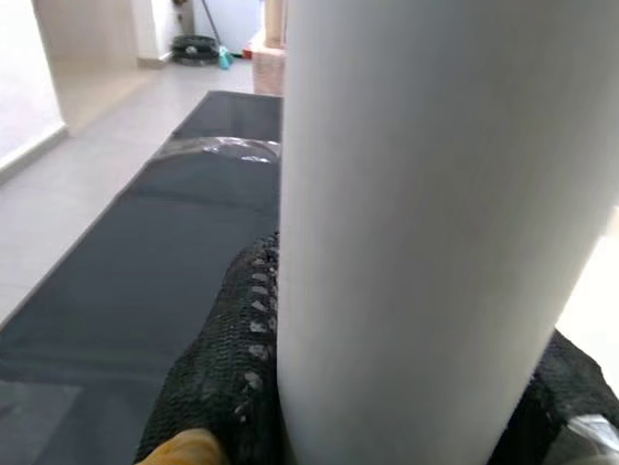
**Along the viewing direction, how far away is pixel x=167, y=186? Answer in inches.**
19.6 in

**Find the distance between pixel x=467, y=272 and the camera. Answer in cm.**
5.3 cm

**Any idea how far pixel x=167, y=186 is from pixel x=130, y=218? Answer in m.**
0.068 m

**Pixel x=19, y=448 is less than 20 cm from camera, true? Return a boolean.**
False

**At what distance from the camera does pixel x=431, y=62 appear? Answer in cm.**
4.3 cm

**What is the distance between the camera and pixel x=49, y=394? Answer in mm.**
274 mm

